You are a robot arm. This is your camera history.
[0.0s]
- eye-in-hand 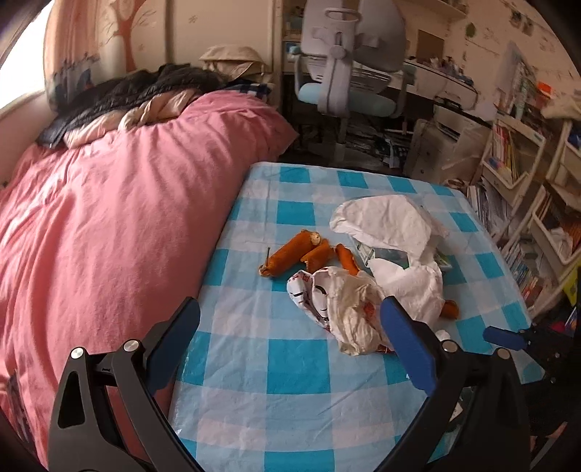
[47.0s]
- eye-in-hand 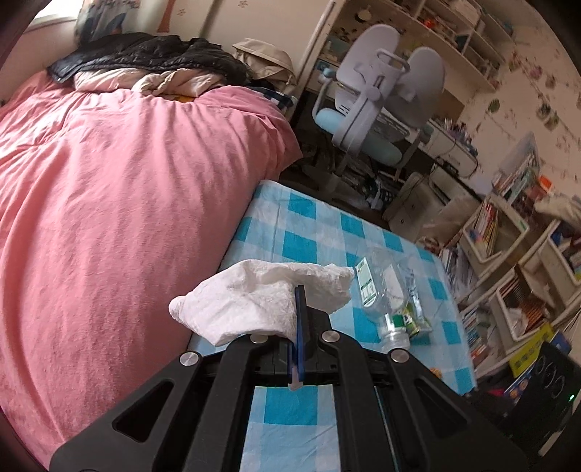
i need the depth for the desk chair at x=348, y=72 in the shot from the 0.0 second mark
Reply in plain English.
Roughly 53.9 cm.
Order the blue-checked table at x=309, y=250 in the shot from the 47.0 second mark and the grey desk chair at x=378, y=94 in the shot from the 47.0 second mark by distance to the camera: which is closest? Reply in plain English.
The blue-checked table is closer.
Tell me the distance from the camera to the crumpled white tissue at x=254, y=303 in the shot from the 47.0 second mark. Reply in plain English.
9.5 cm, roughly.
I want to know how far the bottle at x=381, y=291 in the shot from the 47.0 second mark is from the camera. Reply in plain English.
That's 28.1 cm.
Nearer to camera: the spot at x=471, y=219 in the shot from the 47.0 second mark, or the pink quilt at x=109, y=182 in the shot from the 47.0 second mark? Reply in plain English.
It looks like the pink quilt at x=109, y=182 in the shot from the 47.0 second mark is nearer.
